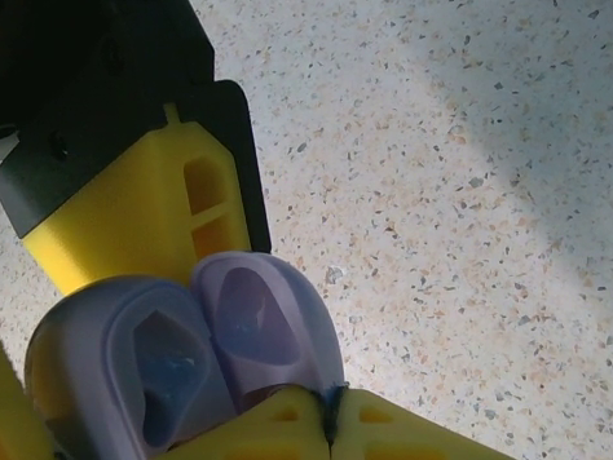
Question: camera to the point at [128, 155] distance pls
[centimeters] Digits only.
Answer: 8.9

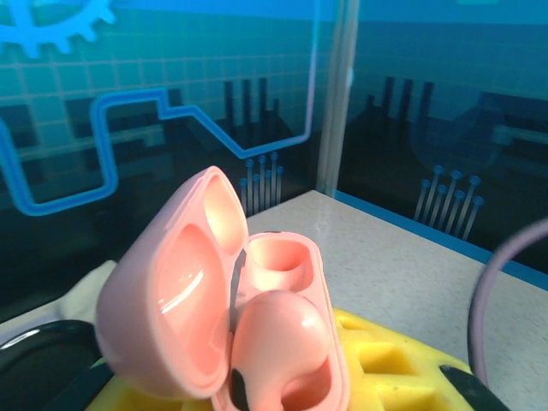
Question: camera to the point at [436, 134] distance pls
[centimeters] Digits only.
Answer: 69.1

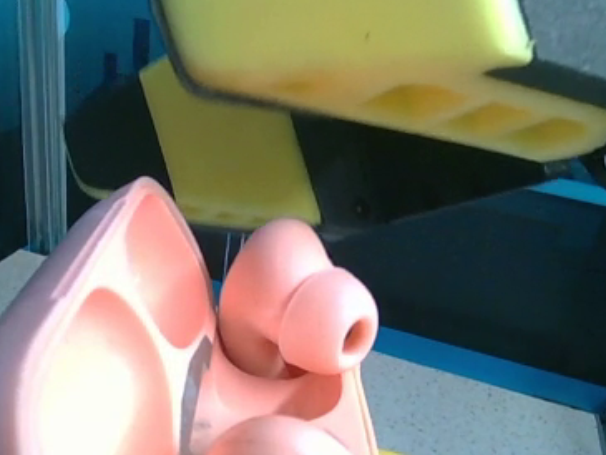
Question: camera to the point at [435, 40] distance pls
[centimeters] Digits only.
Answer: 6.9

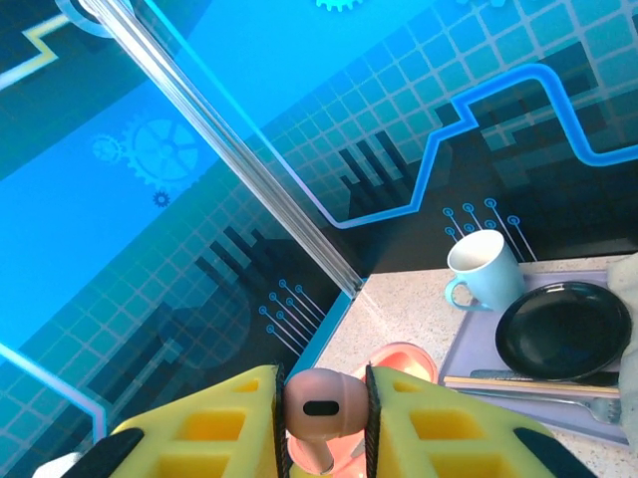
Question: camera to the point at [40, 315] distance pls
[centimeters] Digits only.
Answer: 58.6

